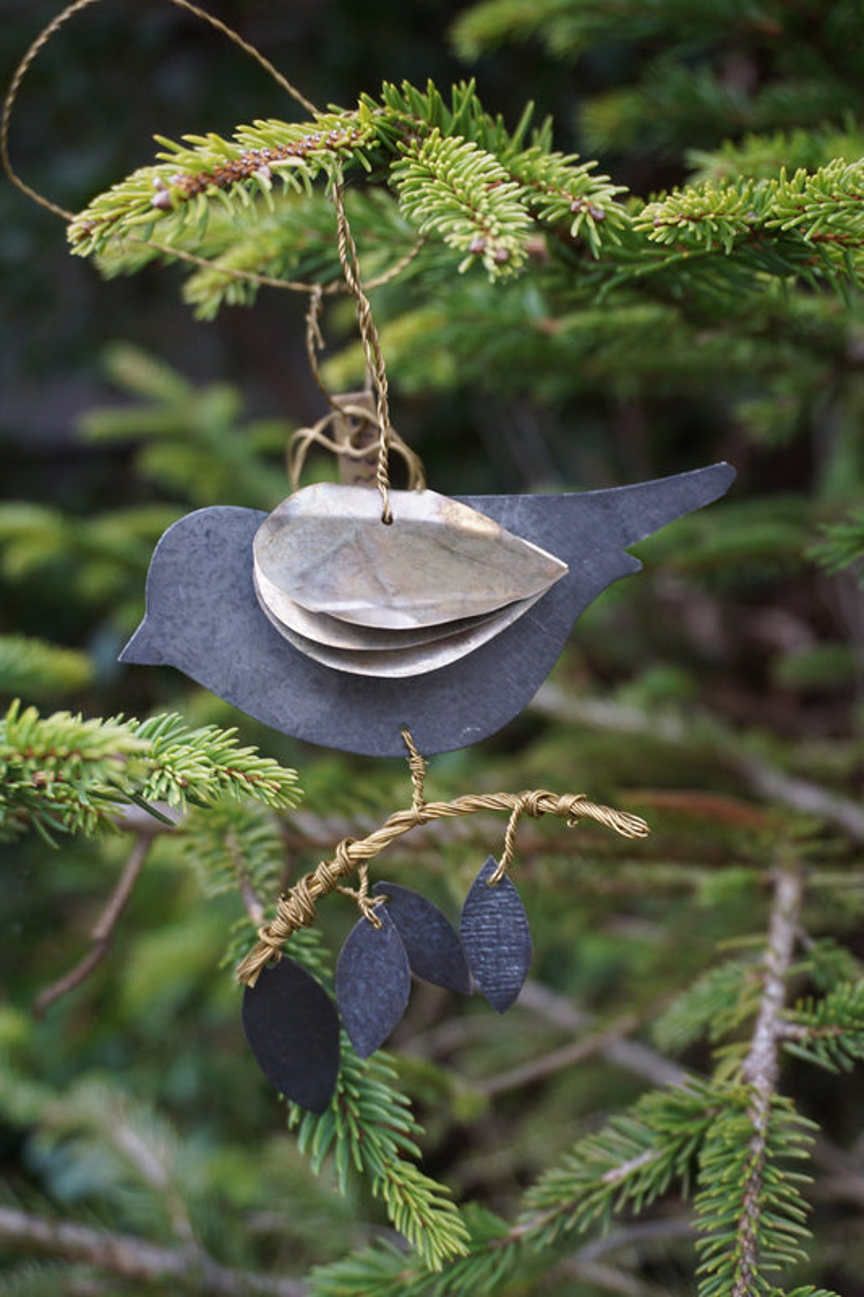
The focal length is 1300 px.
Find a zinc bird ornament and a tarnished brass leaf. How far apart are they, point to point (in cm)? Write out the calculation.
Zinc bird ornament: at (388, 686), depth ≈ 27.6 cm
Tarnished brass leaf: at (396, 558), depth ≈ 27.2 cm
Difference in the image plane ≈ 2.7 cm
Depth difference = 27.6 - 27.2 = 0.4 cm
Total distance = √(difference in the image plane² + depth difference²) = √(2.7² + 0.4²) = 2.7 cm
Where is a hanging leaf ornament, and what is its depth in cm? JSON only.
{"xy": [496, 937], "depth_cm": 26.1}
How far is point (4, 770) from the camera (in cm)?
23.6
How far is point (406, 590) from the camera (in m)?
0.27
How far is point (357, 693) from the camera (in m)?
0.27
